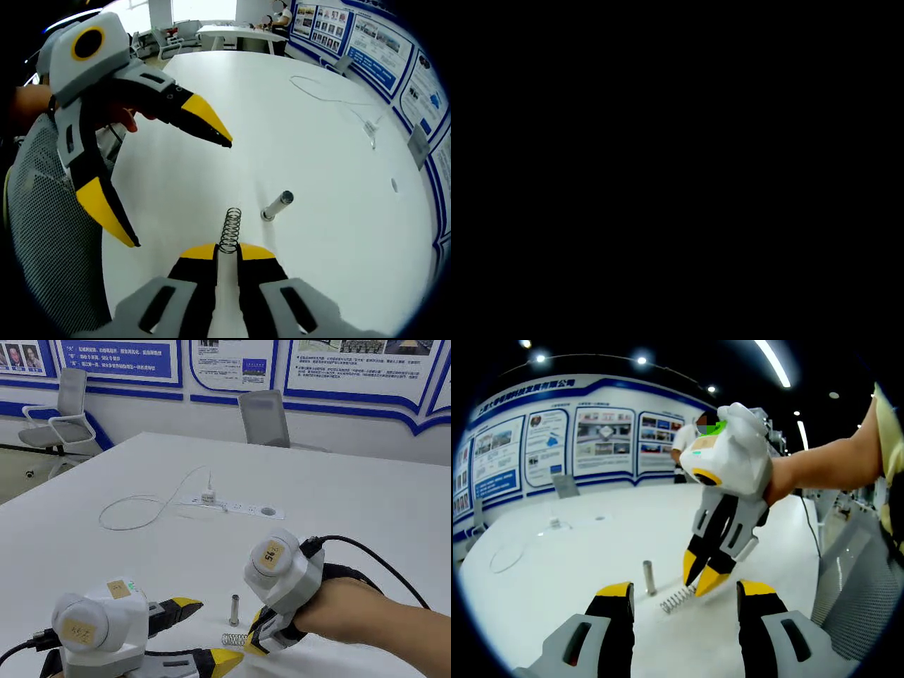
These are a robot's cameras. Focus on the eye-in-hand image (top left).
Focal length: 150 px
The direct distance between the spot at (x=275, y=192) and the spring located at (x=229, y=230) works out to 2.9in.
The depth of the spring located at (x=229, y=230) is 6.1in.
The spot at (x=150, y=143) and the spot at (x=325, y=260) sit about 11.9in from each other.
